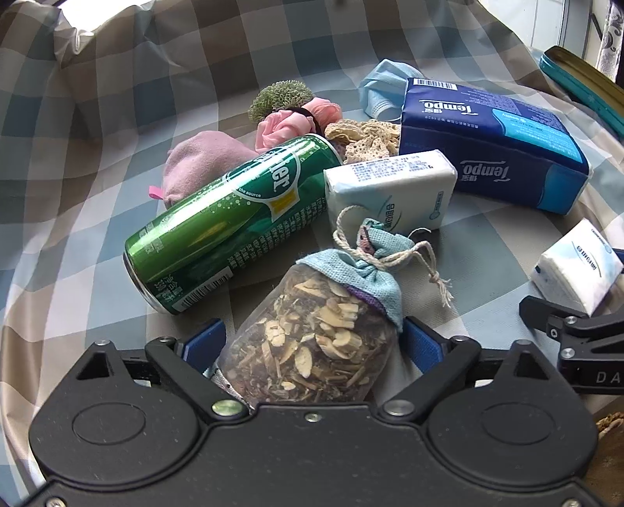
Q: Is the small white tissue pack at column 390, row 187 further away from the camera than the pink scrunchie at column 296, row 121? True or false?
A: False.
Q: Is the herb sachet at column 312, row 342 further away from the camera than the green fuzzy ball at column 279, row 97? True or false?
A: False.
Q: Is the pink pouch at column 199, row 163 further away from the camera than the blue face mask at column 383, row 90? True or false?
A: False.
